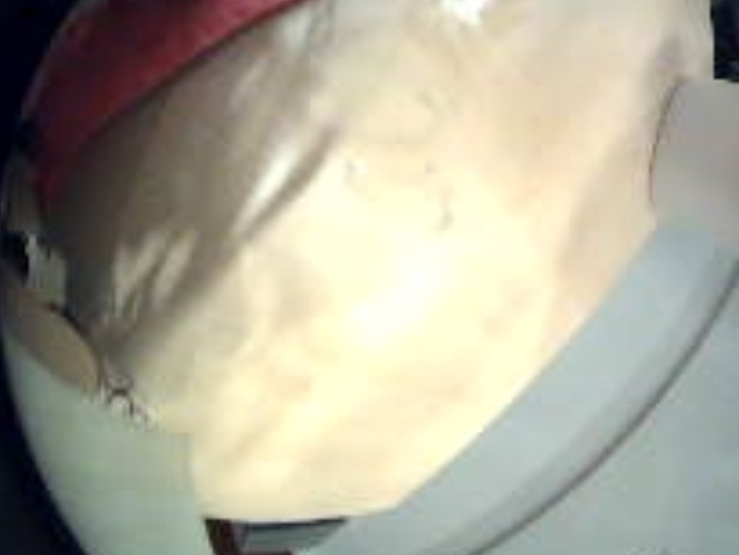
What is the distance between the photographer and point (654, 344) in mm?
402

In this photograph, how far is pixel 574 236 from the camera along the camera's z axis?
0.518ft

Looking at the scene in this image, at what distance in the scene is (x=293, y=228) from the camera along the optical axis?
0.106m

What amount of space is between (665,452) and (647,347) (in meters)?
0.280

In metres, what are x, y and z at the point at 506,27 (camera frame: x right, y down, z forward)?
(0.045, -0.106, 0.075)

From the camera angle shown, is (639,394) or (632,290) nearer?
(639,394)

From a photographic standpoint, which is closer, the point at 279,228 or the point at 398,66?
the point at 398,66

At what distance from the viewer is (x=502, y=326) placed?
0.606ft

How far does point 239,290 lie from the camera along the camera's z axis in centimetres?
11.2

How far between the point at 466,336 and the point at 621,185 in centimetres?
18.0

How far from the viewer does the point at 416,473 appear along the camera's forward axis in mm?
295

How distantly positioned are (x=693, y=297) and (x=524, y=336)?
0.667m

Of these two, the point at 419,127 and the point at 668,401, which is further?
the point at 668,401

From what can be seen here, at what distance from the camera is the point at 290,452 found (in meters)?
0.182

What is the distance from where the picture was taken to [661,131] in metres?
0.119

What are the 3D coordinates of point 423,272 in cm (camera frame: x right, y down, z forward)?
(2.6, -0.3, 13.4)

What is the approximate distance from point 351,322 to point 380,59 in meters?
0.112

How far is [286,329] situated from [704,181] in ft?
1.026

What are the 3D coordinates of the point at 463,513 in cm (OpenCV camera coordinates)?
(20.8, 73.3, 64.2)

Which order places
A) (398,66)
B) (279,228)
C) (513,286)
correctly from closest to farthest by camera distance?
1. (398,66)
2. (279,228)
3. (513,286)

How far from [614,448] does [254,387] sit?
76.9 centimetres

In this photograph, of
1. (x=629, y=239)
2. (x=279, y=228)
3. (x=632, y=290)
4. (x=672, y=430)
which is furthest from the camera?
(x=632, y=290)

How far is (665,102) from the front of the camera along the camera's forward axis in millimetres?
105
